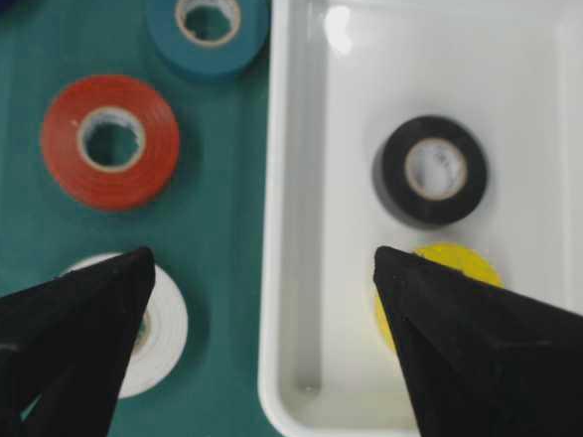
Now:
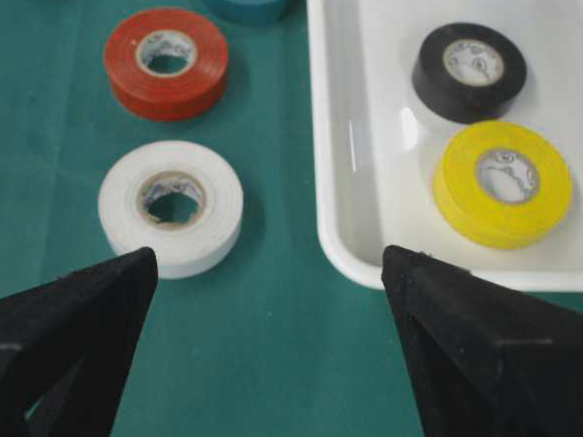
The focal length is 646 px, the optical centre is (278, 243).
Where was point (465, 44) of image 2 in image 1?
[432, 143]
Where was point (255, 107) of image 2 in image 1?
[206, 197]
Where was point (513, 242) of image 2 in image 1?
hidden
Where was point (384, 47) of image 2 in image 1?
[349, 124]
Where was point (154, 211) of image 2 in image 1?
hidden
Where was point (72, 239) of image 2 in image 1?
hidden
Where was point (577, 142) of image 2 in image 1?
[523, 250]
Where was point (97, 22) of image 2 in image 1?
[33, 73]
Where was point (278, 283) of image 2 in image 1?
[217, 403]
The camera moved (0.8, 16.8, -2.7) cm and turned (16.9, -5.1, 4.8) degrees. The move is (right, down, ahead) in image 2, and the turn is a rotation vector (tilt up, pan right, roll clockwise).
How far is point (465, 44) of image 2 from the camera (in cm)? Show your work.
In image 1: (432, 143)
Lens distortion: small
Without the rotation = (432, 143) rotated by (-16.9, 5.1, -4.8) degrees = (493, 319)
Parallax in y = 319 - 44 = 275 px
Pixels from centre = 319 - 243 = 76 px
Depth = (focal length × move down - pixels from centre × move ahead) / parallax = (646 × 16.8 - 76 × (-2.7)) / 275 = (10852.8 - (-205.2)) / 275 = 11058 / 275 = 40.2 cm
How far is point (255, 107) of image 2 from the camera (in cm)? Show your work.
In image 1: (206, 197)
Lens distortion: small
Without the rotation = (206, 197) rotated by (-16.9, 5.1, -4.8) degrees = (268, 394)
Parallax in y = 394 - 107 = 287 px
Pixels from centre = 394 - 243 = 151 px
Depth = (focal length × move down - pixels from centre × move ahead) / parallax = (646 × 16.8 - 151 × (-2.7)) / 287 = (10852.8 - (-407.7)) / 287 = 11260.5 / 287 = 39.2 cm
